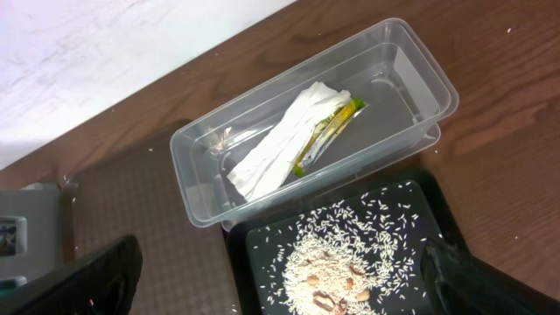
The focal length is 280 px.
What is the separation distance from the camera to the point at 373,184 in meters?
0.375

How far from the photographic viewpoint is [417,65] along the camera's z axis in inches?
12.28

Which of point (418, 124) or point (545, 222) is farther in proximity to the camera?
point (545, 222)

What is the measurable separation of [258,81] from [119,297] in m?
0.419

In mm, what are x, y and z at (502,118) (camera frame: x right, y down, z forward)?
(283, -47, 353)

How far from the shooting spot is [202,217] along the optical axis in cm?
33.6

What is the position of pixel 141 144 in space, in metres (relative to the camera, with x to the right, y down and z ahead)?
(-0.245, -0.021, 0.510)

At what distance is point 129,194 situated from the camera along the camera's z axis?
1.605ft

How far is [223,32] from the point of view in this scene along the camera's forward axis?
0.498 meters

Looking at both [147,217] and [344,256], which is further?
[147,217]

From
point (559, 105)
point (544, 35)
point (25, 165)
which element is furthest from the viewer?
point (25, 165)

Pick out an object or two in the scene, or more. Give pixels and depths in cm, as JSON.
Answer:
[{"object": "black tray", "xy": [262, 262], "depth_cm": 39.4}, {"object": "rice", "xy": [340, 268], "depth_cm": 36.1}, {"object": "napkin", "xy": [280, 143], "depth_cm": 40.7}, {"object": "wrapper", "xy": [331, 131], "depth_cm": 38.4}]

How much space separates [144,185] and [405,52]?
0.442m

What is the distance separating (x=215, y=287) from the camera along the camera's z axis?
404 mm

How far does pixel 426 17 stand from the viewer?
1.363 ft

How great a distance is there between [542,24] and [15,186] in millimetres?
939

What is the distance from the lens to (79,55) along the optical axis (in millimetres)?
437

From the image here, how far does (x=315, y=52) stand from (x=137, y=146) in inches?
13.81
